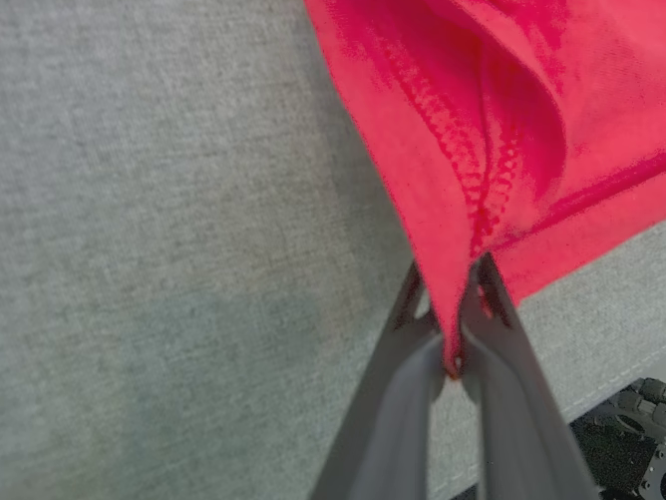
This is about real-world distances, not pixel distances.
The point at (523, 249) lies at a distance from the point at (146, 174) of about 9.0 cm.
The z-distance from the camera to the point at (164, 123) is 10.6 cm.
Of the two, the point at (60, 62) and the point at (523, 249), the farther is the point at (523, 249).
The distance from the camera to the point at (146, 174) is 10.6 cm.
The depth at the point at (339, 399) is 12.2 cm.
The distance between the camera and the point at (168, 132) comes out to 10.6 cm.
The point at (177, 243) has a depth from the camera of 10.9 cm.
